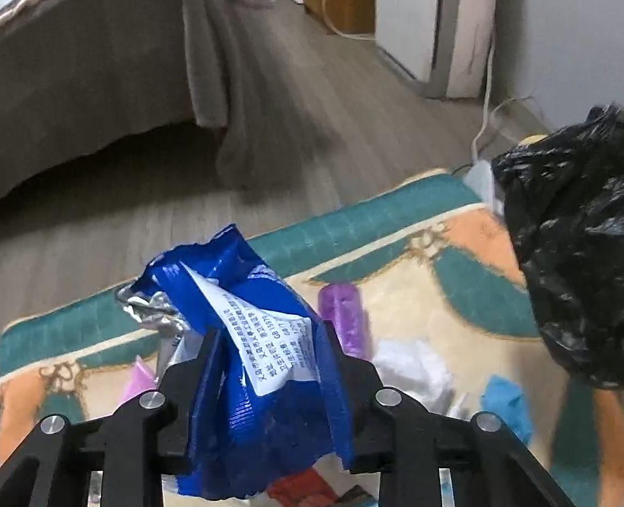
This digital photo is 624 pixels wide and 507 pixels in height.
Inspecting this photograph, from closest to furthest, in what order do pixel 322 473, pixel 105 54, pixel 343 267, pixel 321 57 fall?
1. pixel 322 473
2. pixel 343 267
3. pixel 105 54
4. pixel 321 57

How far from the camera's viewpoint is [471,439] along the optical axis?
0.067 metres

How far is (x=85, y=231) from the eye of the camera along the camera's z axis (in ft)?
2.026

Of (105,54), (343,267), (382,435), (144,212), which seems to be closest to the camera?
(382,435)

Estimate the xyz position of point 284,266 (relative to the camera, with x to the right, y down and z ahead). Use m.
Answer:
(-0.022, 0.010, 0.270)

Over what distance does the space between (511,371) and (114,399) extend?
301mm

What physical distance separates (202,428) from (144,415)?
16 millimetres

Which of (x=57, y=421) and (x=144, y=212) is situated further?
(x=144, y=212)

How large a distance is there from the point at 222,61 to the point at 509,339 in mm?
579

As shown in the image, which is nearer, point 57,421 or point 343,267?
point 57,421

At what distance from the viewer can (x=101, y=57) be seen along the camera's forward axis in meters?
0.444

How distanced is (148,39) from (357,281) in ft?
1.720

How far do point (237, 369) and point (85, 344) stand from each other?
8.03 inches

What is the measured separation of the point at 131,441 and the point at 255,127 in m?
0.729

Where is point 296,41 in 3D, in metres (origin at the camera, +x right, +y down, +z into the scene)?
(-0.041, -0.892, 1.232)

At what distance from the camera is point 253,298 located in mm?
151

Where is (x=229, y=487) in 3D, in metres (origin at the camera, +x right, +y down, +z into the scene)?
(-0.025, 0.077, 0.090)

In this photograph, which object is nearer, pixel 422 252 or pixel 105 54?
pixel 422 252

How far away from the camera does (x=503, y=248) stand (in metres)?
0.280

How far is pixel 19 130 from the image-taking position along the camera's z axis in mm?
479

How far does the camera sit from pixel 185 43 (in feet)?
1.476

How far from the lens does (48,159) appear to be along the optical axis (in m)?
0.552

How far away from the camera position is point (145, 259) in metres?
0.574
